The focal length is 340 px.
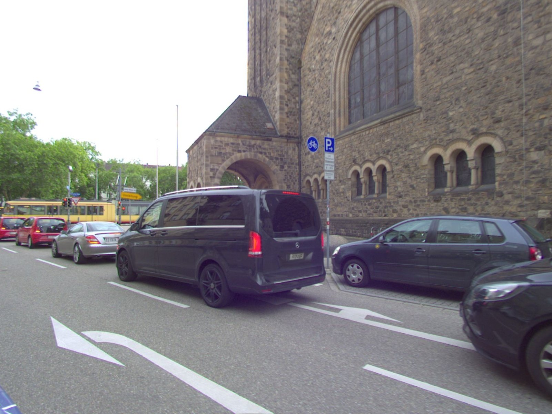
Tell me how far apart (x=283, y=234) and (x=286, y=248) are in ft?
0.74

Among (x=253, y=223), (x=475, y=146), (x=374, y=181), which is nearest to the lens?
(x=253, y=223)

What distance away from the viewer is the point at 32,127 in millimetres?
72039

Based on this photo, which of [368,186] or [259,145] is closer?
[368,186]

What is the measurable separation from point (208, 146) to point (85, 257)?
1390 cm

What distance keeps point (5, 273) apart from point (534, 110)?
16.3 metres

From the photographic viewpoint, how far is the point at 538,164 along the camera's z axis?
37.0 feet

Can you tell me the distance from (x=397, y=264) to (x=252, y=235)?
3.09 metres

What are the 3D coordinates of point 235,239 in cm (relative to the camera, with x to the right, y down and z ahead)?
(-60, 46, 508)

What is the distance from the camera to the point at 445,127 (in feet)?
47.0

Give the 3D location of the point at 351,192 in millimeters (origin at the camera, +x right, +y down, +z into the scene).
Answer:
(4271, -799, 19863)

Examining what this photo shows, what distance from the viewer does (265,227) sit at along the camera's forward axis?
16.0 ft

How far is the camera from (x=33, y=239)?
14.8 meters

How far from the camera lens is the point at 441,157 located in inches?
592

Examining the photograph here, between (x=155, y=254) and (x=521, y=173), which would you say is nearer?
(x=155, y=254)

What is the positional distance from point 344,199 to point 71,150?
68333 millimetres

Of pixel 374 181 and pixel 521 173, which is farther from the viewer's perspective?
pixel 374 181

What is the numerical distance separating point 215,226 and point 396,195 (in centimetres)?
1317

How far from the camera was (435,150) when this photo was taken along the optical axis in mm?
14756

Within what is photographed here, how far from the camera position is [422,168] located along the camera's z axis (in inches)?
602

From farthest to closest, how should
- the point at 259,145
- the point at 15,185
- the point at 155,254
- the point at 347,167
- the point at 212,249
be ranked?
the point at 15,185 → the point at 259,145 → the point at 347,167 → the point at 155,254 → the point at 212,249

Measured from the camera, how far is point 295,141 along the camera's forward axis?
25220 mm

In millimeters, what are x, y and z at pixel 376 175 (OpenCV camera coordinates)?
(5140, -1551, 18014)
